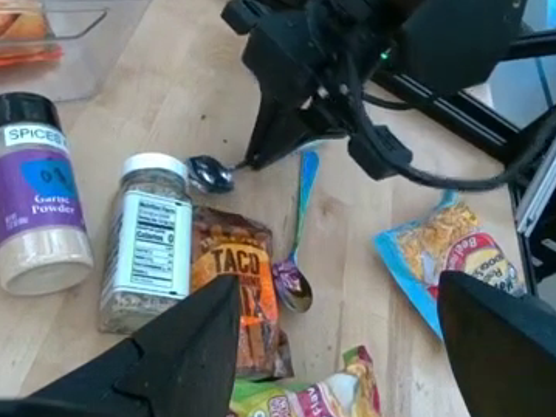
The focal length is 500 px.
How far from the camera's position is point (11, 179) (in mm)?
269

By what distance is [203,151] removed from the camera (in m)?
0.403

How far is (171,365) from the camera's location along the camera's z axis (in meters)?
0.067

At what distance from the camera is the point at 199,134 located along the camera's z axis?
41.0 cm

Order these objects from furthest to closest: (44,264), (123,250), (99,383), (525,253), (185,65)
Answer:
(525,253)
(185,65)
(123,250)
(44,264)
(99,383)

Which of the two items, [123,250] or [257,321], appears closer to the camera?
[123,250]

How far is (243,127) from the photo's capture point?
0.439 meters

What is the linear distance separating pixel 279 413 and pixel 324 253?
16.6cm

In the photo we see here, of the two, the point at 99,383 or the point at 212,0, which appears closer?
the point at 99,383

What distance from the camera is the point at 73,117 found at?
0.358 metres

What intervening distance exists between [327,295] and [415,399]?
103mm

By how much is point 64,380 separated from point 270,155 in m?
0.339

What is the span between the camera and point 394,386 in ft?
1.238

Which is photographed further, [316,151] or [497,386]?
[316,151]

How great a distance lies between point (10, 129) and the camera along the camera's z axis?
28.0 cm

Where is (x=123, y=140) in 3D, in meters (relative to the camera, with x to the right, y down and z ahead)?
(-0.113, -0.050, 0.369)

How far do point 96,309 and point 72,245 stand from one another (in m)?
0.050

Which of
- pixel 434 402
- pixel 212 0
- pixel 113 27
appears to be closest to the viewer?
pixel 113 27

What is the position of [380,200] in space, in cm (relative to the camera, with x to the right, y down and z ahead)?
(9.9, -0.8, 48.2)

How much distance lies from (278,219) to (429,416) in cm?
19.0

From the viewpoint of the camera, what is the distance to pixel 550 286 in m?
2.155

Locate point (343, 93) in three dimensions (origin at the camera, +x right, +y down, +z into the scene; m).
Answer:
(0.043, -0.075, 0.326)

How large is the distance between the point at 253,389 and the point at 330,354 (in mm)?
102
